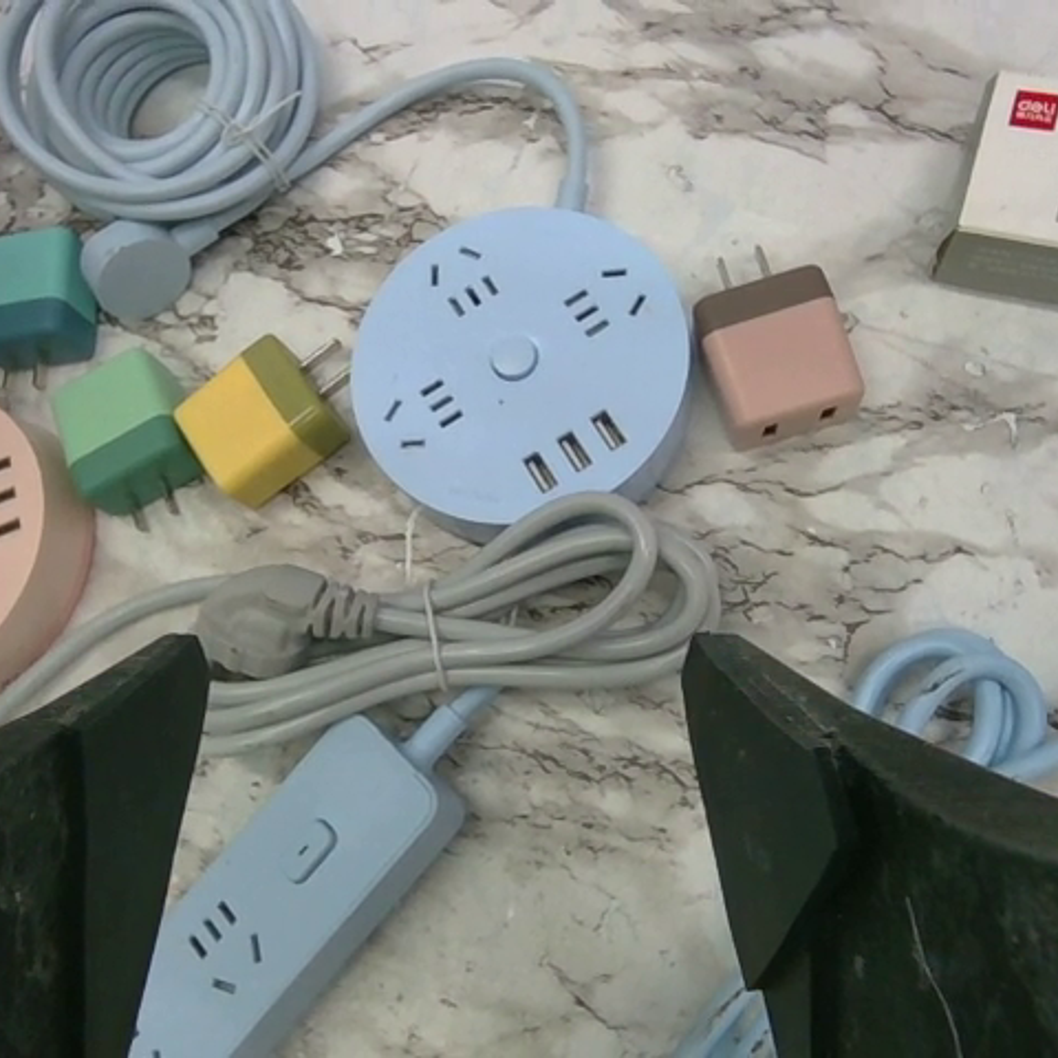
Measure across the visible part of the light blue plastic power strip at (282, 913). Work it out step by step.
True span ~ 4.7 cm
Opposite edges: (218, 859), (342, 964)
Span in pixels = sqrt((342 - 218)**2 + (964 - 859)**2) = 162 px
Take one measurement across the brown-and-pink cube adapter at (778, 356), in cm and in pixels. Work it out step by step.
True span ~ 4.8 cm
Opposite edges: (753, 281), (803, 430)
Span in pixels = sqrt((803 - 753)**2 + (430 - 281)**2) = 157 px
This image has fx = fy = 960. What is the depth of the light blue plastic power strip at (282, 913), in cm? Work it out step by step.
Depth = focal length * true span / span in pixels = 960 * 4.7 / 162 = 27.9 cm
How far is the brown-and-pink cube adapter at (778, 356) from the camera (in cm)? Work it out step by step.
Depth = focal length * true span / span in pixels = 960 * 4.8 / 157 = 29.4 cm
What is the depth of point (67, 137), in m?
0.33
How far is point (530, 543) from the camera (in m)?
0.28
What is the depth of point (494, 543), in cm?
28.3
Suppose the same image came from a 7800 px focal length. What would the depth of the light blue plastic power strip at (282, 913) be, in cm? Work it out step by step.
Depth = focal length * true span / span in pixels = 7800 * 4.7 / 162 = 226.3 cm
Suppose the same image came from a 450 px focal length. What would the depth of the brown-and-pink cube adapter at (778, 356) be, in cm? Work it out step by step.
Depth = focal length * true span / span in pixels = 450 * 4.8 / 157 = 13.8 cm
